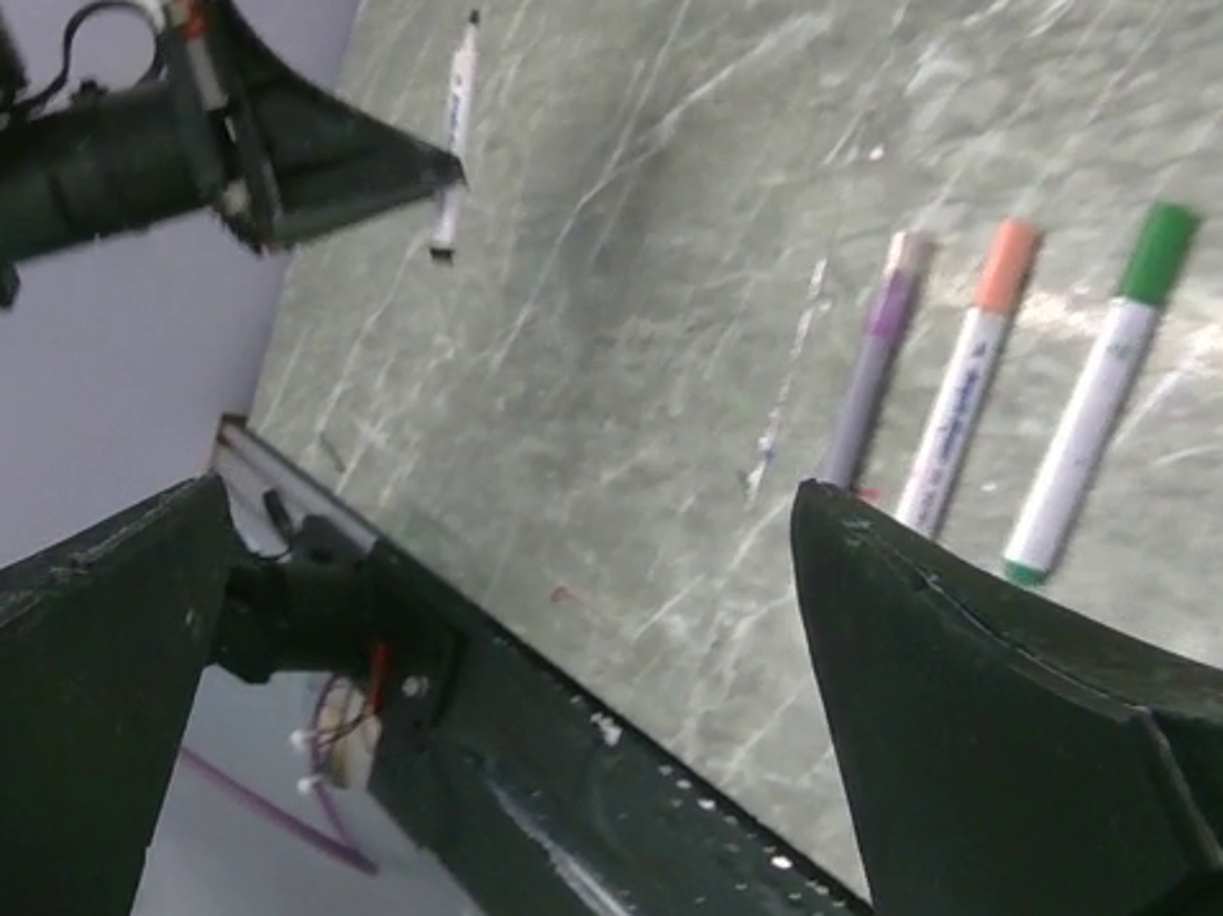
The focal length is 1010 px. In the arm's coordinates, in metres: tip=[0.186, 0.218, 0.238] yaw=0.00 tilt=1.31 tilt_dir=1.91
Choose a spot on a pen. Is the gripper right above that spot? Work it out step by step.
Pen: pixel (978, 341)
Going straight down, the gripper lands at: (1163, 581)
Gap right in the image ~ -0.042 m
Gap up in the image ~ 0.081 m
Image right, in the arm's axes = (cos(yaw), sin(yaw)) = (cos(0.00), sin(0.00)) = (1.000, 0.000)
Image up, in the arm's axes = (-sin(yaw), cos(yaw)) = (0.000, 1.000)
Move = gap right * image right + gap up * image up = -0.042 * (1.000, 0.000) + 0.081 * (0.000, 1.000) = (-0.042, 0.081) m
Target = tip + move = (0.186, 0.218) + (-0.042, 0.081) = (0.144, 0.299) m
Distance to move = sqrt((-0.042)**2 + 0.081**2) = 0.091 m
Lined up (within 0.02 m)? 0.091 >= 0.02, so no
